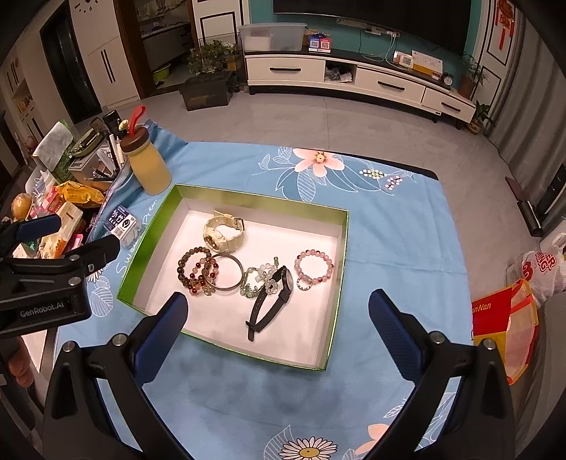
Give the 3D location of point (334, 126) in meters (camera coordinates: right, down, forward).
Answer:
(0.366, -0.697, 1.310)

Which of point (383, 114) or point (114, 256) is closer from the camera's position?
point (114, 256)

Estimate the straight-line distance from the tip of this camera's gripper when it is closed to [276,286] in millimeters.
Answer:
176

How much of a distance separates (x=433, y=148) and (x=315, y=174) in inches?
57.34

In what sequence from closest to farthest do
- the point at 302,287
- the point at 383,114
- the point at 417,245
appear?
the point at 302,287, the point at 417,245, the point at 383,114

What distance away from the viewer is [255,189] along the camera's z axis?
41.0 cm

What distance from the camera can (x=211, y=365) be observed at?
247 millimetres

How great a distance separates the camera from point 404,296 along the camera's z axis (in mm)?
289

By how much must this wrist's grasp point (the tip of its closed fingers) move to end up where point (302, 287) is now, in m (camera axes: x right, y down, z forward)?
(0.032, 0.046, 0.177)

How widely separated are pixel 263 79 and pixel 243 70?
0.24m

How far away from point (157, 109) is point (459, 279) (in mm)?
2369

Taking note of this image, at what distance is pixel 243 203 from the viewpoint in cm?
32.6

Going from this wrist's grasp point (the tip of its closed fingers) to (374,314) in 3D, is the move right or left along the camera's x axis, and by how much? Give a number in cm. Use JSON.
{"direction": "right", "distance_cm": 5.0}

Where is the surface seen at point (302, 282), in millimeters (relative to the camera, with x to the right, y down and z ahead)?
(33, 76, 309)

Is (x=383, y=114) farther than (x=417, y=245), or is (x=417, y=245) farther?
(x=383, y=114)

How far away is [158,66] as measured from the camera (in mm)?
1982

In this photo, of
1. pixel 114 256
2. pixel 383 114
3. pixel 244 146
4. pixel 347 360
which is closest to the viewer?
pixel 114 256

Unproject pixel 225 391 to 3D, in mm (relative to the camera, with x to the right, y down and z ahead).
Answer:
(-74, 217, 228)

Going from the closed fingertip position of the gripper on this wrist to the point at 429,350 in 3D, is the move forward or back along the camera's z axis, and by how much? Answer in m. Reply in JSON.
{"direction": "back", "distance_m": 0.071}

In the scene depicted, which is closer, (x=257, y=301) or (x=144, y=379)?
(x=144, y=379)

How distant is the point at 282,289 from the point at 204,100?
5.628ft

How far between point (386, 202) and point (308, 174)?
16.7cm

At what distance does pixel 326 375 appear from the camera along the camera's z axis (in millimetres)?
239

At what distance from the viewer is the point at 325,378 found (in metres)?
0.24

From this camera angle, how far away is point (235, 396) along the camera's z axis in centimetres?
22.5

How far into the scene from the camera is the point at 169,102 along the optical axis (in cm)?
168.2

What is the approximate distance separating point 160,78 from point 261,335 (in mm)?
3284
